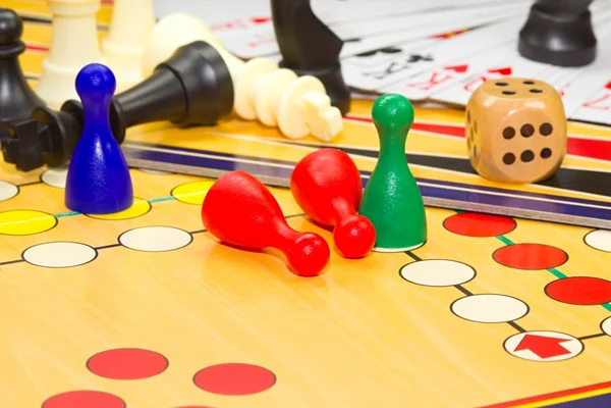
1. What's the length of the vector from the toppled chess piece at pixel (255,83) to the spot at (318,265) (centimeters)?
6.9 cm
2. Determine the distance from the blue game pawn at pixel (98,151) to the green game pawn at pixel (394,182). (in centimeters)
4.9 cm
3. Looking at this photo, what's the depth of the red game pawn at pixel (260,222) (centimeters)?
26.0 cm
